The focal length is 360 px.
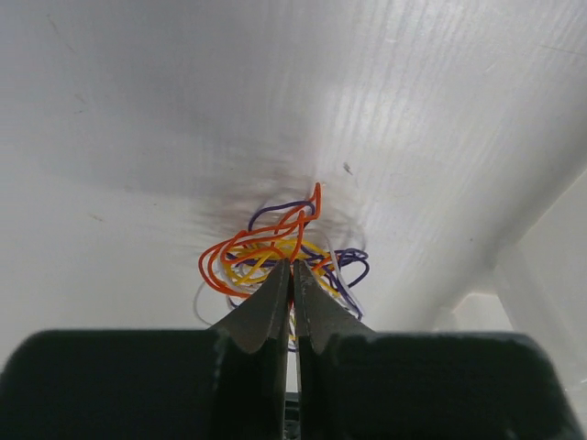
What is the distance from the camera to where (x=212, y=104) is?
142 mm

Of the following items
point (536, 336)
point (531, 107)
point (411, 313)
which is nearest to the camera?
point (531, 107)

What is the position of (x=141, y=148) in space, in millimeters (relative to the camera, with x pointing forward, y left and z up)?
(156, 67, 34)

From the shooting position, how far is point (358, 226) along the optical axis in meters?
0.19

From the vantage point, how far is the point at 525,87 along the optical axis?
0.14 meters

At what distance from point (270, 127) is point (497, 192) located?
115 mm

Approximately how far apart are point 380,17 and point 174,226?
0.449 feet

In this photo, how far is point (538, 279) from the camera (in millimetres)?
176

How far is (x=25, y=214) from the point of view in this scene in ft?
0.61

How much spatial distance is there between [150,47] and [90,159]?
0.06 metres

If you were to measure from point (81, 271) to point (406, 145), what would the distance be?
20.1 centimetres

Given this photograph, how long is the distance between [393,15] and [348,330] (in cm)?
10.4

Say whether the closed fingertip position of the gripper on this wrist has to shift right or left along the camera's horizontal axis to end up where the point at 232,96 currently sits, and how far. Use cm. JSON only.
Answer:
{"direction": "left", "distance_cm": 2.3}

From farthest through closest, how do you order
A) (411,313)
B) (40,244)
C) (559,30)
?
(411,313)
(40,244)
(559,30)

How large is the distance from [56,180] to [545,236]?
0.792 feet

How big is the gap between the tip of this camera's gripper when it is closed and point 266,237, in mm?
38

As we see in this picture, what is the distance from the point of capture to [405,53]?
0.421 ft

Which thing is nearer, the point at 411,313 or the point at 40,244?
the point at 40,244

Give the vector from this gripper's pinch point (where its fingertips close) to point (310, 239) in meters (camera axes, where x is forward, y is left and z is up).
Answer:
(0.049, -0.010, 0.009)

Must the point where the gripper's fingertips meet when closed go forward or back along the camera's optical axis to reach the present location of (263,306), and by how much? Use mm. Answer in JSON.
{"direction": "back", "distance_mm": 56}

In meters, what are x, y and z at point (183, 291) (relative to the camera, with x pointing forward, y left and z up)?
(0.234, 0.073, -0.042)

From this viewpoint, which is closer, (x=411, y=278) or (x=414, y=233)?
(x=414, y=233)

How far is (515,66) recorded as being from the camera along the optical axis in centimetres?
13.2

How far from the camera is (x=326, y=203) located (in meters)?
0.18

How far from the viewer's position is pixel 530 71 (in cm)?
13.3

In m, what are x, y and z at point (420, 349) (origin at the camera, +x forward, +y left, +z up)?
(0.032, -0.011, -0.011)

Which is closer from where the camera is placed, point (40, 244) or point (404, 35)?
point (404, 35)
